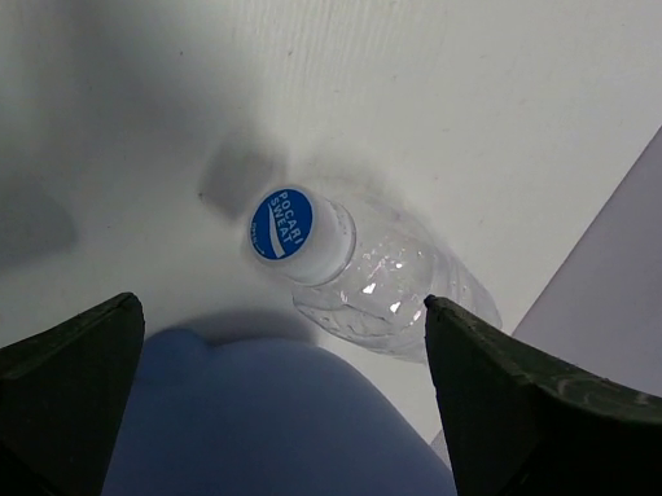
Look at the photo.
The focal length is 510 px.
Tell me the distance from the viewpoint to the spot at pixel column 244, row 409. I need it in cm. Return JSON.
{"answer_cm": 19.4}
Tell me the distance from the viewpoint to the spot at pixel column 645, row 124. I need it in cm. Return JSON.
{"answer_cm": 40.1}
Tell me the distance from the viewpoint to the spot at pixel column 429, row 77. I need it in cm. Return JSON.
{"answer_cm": 21.3}
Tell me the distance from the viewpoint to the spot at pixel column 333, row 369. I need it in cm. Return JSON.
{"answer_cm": 23.8}
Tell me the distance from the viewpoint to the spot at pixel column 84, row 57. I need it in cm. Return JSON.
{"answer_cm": 12.6}
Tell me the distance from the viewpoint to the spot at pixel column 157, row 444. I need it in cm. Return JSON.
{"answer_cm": 18.5}
